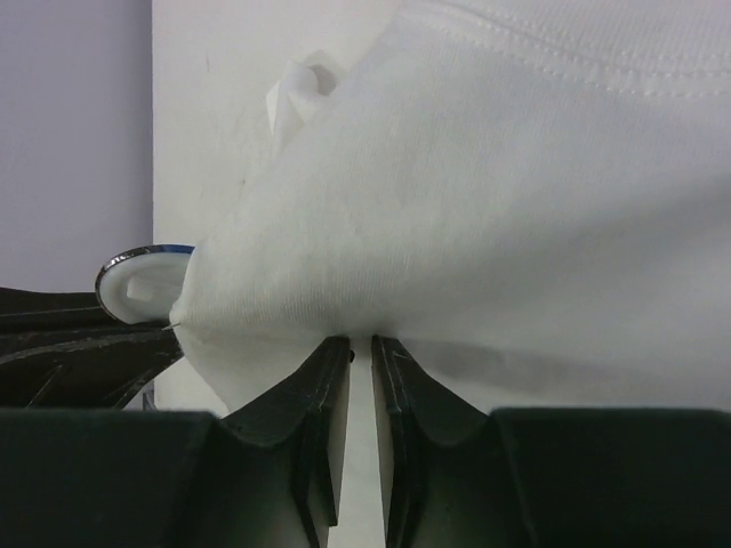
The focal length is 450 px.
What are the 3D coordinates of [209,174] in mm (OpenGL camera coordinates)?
(-152, 98, -445)

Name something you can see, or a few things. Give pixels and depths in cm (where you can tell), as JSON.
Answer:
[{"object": "brooch", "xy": [139, 280]}, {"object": "bunched shirt fabric", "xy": [479, 206], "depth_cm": 13.4}]

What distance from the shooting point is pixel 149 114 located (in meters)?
0.61

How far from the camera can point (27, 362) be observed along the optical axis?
122mm

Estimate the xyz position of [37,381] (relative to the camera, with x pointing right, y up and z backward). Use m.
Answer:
(-0.095, -0.032, -0.129)

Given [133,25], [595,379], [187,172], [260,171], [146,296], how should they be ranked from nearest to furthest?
[146,296]
[595,379]
[260,171]
[187,172]
[133,25]

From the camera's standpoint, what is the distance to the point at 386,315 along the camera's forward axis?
141 mm

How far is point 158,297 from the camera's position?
130mm

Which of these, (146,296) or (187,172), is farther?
(187,172)

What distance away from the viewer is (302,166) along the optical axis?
0.467ft

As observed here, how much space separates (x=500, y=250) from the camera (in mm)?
137

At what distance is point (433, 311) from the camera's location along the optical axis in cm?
14.6

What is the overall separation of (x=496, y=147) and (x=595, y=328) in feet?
0.23

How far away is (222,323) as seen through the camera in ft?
0.44

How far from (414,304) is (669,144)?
3.47 inches

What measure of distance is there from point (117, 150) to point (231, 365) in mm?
581

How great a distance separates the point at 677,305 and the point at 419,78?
0.351 ft

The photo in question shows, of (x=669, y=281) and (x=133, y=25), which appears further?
(x=133, y=25)
